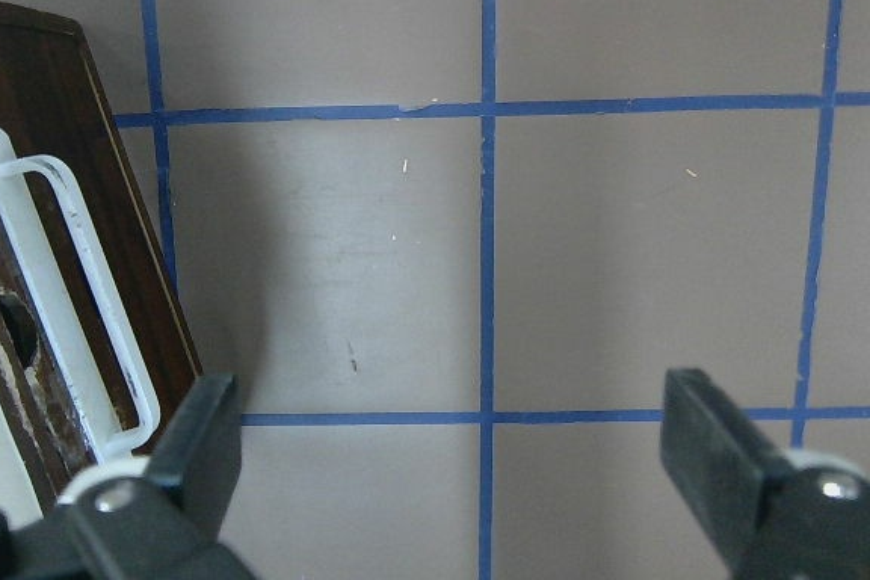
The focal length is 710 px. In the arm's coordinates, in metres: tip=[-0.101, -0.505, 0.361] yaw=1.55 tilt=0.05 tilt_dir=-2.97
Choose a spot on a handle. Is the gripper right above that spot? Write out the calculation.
Handle: pixel (2, 165)
Spot straight below the gripper: (431, 190)
Gap right in the image ≈ -0.215 m
Gap up in the image ≈ 0.037 m
Image right, in the arm's axes = (cos(yaw), sin(yaw)) = (cos(1.55), sin(1.55)) = (0.021, 1.000)
Image up, in the arm's axes = (-sin(yaw), cos(yaw)) = (-1.000, 0.021)
Move = gap right × image right + gap up × image up = -0.215 × (0.021, 1.000) + 0.037 × (-1.000, 0.021) = (-0.042, -0.214) m
Target = tip + move = (-0.101, -0.505) + (-0.042, -0.214) = (-0.143, -0.719) m
Distance to move = √((-0.042)² + (-0.214)²) = 0.218 m
Lined up (within 0.02 m)? 0.218 ≥ 0.02, so no
